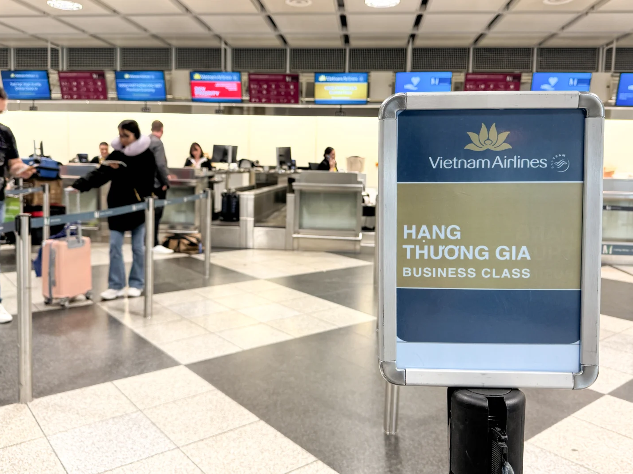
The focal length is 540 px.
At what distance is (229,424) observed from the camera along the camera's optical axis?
2588mm

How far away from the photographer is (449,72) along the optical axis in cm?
1067

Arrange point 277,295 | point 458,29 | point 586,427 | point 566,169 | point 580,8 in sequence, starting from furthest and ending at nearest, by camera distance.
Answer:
point 458,29, point 580,8, point 277,295, point 586,427, point 566,169

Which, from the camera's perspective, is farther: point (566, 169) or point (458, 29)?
point (458, 29)

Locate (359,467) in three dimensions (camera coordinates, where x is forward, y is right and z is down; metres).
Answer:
(2.25, 0.18, 0.96)

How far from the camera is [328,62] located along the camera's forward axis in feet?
40.1

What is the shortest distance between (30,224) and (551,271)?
2589mm

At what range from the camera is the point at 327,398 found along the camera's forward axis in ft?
9.62

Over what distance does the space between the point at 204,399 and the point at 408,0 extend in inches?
287

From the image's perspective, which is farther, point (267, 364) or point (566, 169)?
point (267, 364)

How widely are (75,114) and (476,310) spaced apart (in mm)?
15026

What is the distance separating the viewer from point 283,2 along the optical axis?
8.57 metres

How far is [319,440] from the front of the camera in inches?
96.9

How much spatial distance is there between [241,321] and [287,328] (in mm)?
411

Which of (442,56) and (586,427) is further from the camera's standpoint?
(442,56)

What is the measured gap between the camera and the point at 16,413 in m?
2.64

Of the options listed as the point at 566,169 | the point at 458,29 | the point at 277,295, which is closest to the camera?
the point at 566,169

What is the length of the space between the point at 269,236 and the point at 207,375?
537cm

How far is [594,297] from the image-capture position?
1171 millimetres

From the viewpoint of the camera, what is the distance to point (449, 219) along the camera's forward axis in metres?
1.20

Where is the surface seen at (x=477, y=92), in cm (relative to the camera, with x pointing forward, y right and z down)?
(117, 35, -31)

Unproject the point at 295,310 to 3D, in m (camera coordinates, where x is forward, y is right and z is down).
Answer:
(4.76, -0.19, 0.65)

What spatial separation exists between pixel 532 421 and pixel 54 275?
3891 millimetres
